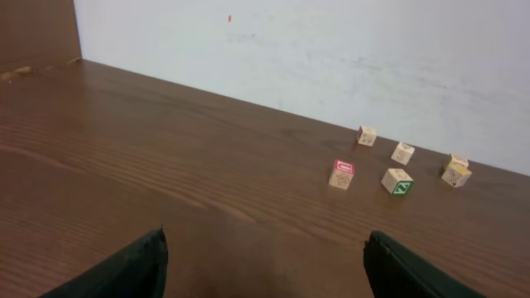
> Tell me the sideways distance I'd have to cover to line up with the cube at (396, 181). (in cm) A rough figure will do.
20 centimetres right
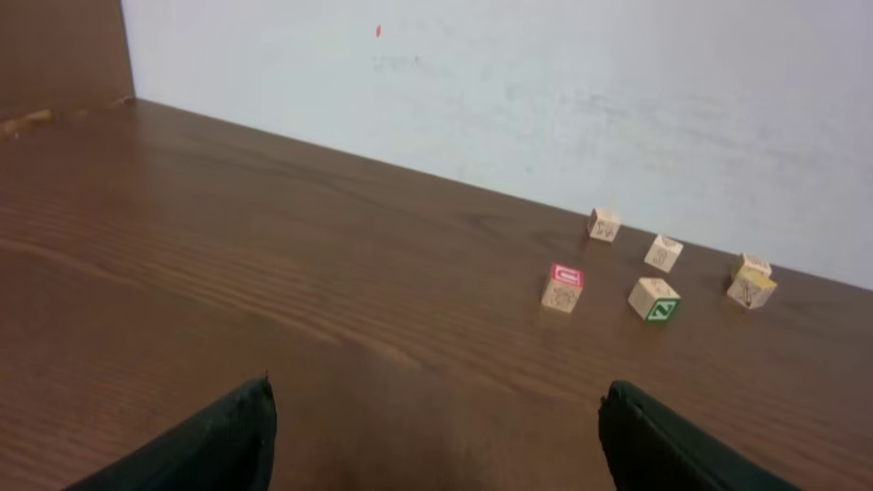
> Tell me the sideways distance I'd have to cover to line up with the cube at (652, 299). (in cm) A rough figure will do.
20 centimetres right
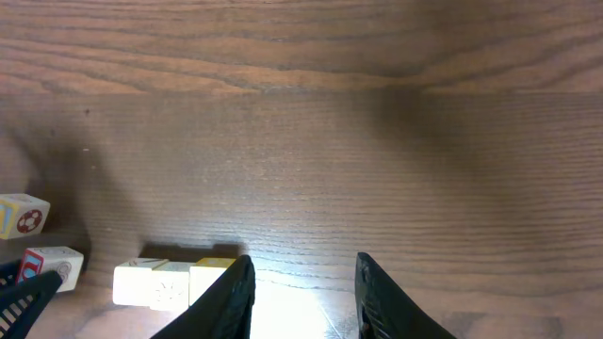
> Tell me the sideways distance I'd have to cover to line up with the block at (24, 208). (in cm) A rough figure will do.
23 centimetres left
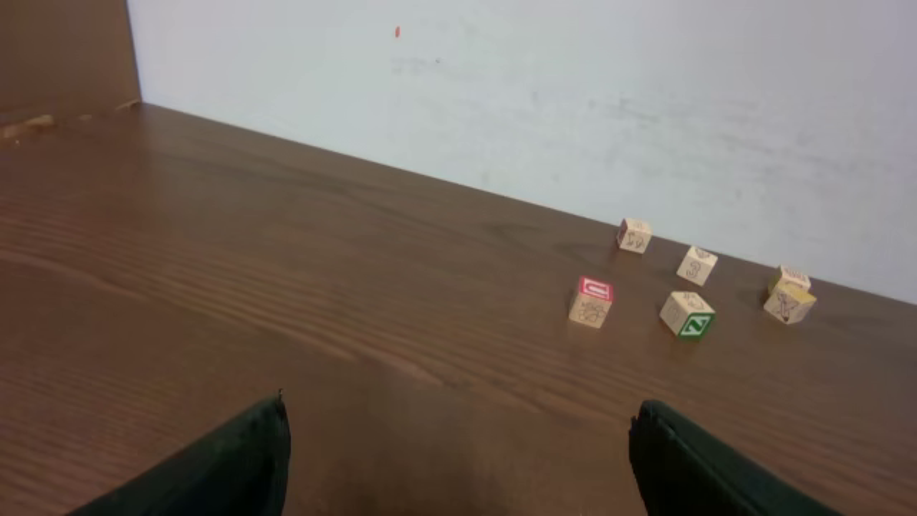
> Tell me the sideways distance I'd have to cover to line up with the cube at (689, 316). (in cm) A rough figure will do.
20 centimetres right
